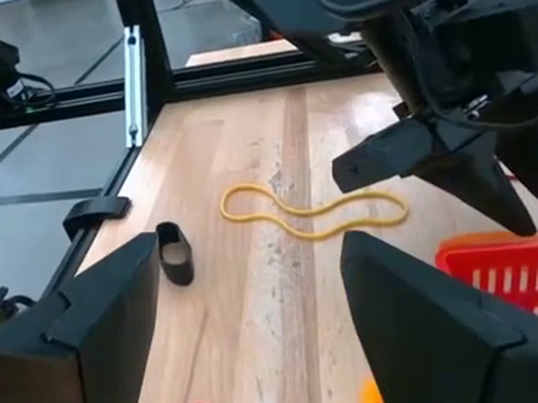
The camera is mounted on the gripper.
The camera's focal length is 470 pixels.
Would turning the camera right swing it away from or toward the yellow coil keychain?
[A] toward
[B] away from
[A]
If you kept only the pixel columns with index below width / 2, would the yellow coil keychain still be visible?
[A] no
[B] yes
[A]
